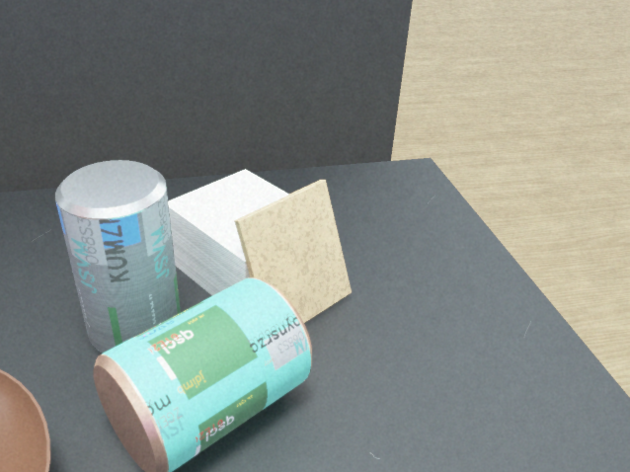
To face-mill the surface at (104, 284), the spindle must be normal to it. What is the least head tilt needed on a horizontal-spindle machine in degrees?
0°
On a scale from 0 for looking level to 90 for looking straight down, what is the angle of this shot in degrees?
35°
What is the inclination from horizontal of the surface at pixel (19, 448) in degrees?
44°
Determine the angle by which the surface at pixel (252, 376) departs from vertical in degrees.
26°
